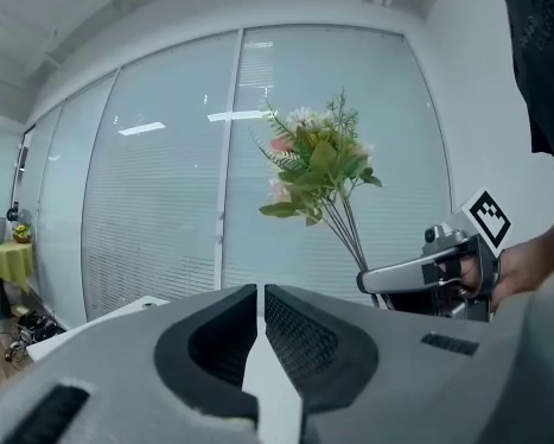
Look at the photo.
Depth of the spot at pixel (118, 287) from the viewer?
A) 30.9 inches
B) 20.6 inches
A) 30.9 inches

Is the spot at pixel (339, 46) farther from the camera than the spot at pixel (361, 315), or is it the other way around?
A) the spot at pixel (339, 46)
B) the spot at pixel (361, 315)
A) the spot at pixel (339, 46)

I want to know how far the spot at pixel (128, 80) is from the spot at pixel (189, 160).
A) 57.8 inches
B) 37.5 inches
B) 37.5 inches

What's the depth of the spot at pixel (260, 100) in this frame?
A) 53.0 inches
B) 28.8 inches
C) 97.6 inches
B) 28.8 inches

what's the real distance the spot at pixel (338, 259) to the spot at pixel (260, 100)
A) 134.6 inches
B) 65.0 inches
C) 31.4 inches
C) 31.4 inches

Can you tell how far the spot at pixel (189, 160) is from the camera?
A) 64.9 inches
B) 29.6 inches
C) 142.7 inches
B) 29.6 inches

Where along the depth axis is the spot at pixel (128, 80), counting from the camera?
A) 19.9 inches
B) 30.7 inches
B) 30.7 inches

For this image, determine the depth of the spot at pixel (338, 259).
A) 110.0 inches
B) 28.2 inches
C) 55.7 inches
B) 28.2 inches

